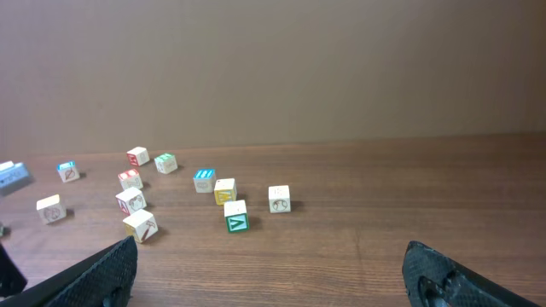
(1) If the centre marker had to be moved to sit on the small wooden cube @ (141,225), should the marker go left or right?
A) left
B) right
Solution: A) left
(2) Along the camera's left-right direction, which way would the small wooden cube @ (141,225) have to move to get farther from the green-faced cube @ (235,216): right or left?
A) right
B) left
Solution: B) left
